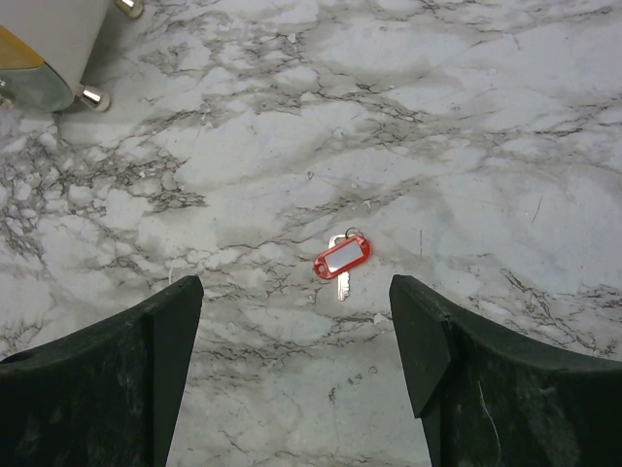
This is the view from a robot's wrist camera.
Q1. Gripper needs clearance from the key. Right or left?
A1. left

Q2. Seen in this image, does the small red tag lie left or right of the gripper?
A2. right

